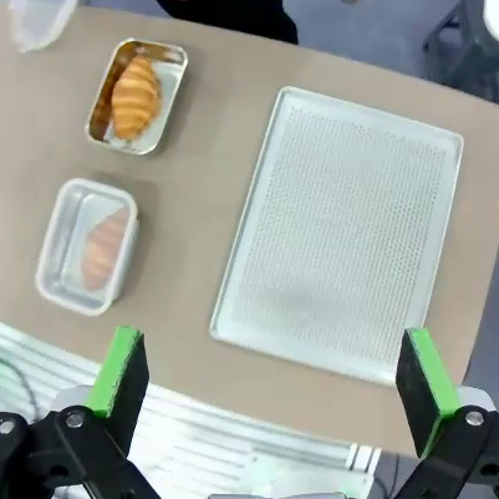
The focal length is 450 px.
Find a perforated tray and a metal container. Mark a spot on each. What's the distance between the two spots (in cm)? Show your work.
Perforated tray: at (331, 268), depth ≈ 66.8 cm
Metal container: at (168, 57), depth ≈ 70.6 cm
Offset across the image ≈ 42.8 cm
Depth offset = 70.6 − 66.8 = 3.8 cm
Straight-line distance = √(offset across the image² + depth offset²) = √(42.8² + 3.8²) = 43.0 cm
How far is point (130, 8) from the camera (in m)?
1.746
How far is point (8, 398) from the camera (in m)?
0.789
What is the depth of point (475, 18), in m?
1.219
